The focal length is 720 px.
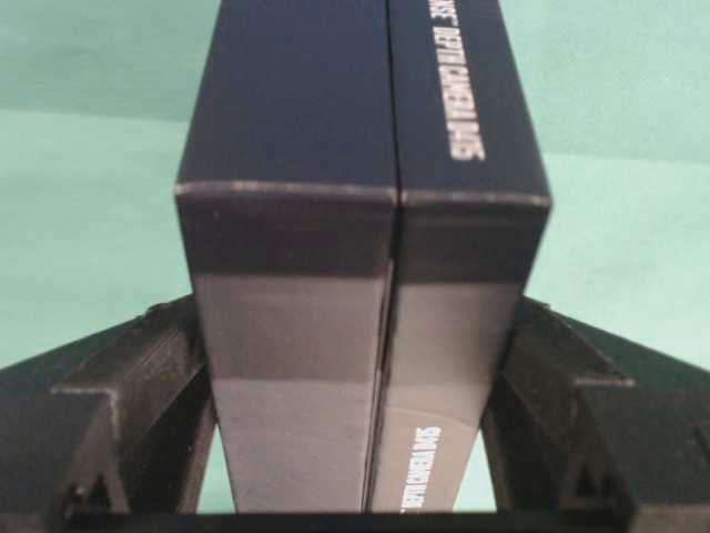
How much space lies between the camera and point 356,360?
0.115 meters

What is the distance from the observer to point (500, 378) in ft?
0.423

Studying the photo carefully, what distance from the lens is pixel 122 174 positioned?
0.281 meters

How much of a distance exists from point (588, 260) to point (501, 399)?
184 mm

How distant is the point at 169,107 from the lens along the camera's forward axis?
0.269 m

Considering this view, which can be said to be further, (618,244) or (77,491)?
(618,244)

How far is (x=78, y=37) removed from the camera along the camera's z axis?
0.846 feet

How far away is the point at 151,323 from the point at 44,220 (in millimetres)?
194

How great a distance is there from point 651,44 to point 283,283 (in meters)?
0.214

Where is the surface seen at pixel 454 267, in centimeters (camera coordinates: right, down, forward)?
(1.4, -0.1, 10.0)

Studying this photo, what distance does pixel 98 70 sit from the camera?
263 mm

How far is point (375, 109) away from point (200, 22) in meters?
0.178

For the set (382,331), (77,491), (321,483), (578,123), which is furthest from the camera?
(578,123)

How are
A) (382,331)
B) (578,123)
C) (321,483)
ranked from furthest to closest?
(578,123) > (321,483) > (382,331)

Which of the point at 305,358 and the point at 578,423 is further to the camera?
the point at 305,358

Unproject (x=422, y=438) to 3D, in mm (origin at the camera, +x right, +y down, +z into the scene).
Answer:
(13, 30, 133)

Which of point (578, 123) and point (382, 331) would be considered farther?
point (578, 123)

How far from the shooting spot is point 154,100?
26.8cm

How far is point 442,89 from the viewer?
105 mm

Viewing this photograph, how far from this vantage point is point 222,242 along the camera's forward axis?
95 mm

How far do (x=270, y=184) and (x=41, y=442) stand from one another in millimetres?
40

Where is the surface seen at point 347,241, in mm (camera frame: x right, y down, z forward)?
(0, -4, 96)

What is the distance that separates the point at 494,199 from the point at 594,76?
19.7 cm
